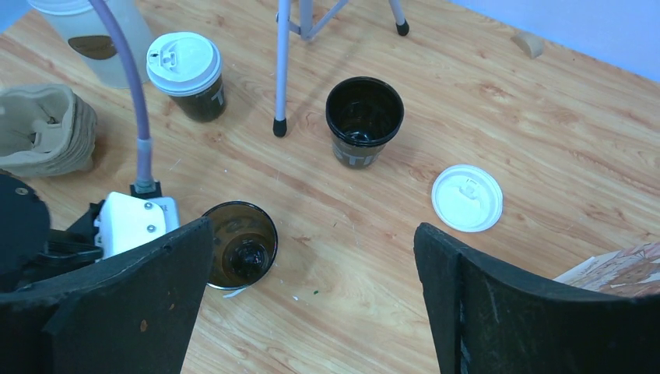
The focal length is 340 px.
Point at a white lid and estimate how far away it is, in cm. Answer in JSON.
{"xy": [466, 194], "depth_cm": 45.1}
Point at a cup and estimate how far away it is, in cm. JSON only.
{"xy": [184, 58], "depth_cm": 40.3}
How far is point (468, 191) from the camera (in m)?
0.452
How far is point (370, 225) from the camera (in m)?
0.438
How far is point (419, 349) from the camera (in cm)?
38.4
